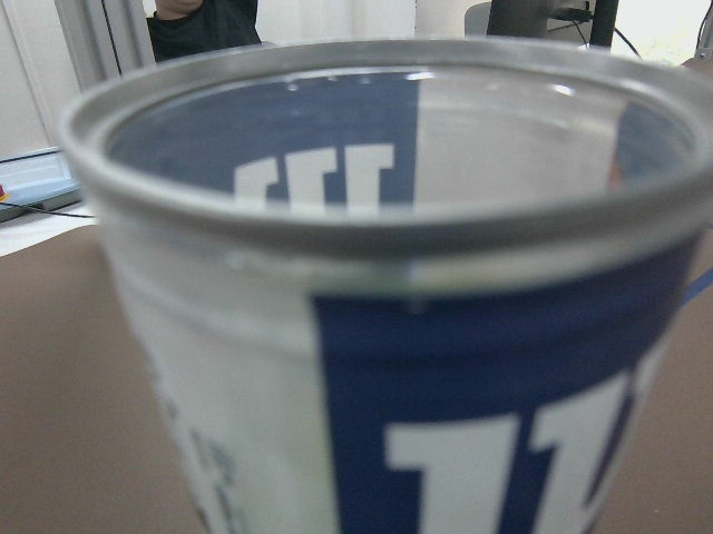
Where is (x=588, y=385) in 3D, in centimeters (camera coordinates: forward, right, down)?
(14.5, 6.5, 3.3)

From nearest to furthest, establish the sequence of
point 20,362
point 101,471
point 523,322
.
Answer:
point 523,322 < point 101,471 < point 20,362

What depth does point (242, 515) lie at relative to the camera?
108 millimetres

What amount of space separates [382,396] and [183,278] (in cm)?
4.8

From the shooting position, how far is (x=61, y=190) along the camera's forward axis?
0.79 metres

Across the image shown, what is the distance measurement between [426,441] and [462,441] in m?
0.01

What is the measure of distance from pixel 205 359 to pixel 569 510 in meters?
0.12

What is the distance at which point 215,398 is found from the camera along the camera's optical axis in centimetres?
10.3

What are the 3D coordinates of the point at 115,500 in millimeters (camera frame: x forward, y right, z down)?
(254, -119, 114)

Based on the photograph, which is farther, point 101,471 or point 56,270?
point 56,270

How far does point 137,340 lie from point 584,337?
305 mm

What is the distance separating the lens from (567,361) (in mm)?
130

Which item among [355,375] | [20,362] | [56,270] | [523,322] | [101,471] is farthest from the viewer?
[56,270]

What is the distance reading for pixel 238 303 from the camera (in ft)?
0.32

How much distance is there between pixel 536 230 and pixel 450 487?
0.06 metres

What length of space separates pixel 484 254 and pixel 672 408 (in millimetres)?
253

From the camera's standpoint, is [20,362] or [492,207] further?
[20,362]

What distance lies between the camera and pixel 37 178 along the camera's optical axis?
0.83 meters

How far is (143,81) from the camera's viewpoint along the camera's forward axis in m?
0.17

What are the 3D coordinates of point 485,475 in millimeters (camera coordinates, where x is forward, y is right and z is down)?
(111, 27, 44)

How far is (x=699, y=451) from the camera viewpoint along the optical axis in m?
0.27

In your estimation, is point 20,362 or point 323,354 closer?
point 323,354

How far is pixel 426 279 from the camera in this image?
94mm
